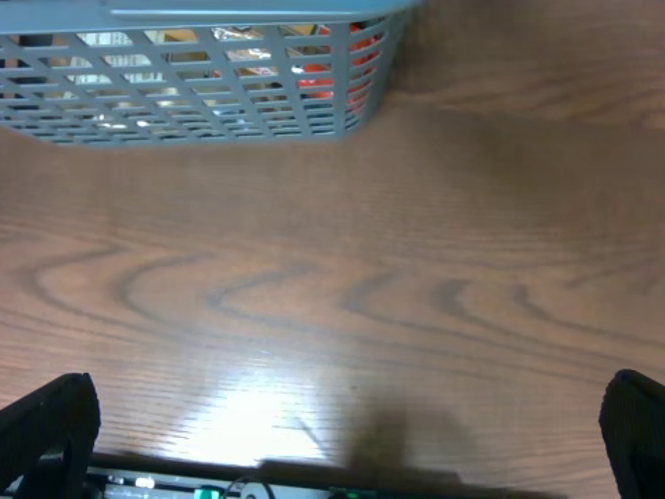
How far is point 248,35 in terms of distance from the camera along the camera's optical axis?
0.256 m

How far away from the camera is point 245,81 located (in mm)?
305

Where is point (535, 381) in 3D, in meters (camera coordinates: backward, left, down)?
(-0.432, -0.200, 0.130)

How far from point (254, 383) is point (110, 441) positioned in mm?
153

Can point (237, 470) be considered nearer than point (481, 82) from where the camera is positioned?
Yes

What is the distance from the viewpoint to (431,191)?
1.518 ft

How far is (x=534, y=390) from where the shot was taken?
0.431 metres

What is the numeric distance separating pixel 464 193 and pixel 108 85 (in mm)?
330

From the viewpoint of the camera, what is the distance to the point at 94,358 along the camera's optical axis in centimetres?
46.5

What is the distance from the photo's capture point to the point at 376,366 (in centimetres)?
44.5

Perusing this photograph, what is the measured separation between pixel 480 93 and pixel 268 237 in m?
0.273

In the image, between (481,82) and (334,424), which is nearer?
(334,424)

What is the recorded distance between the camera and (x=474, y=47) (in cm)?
48.0

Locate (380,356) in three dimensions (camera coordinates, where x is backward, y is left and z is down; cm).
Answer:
(-44.5, -4.8, 10.6)

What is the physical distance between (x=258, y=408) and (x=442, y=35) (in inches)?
17.24

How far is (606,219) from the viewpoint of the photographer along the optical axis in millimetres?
446

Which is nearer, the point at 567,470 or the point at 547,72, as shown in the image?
the point at 567,470

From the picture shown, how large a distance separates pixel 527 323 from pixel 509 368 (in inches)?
1.87

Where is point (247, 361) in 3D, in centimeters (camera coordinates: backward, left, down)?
(-45.4, 8.4, 11.1)

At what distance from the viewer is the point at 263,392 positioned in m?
0.449

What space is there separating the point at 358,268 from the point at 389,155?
123mm
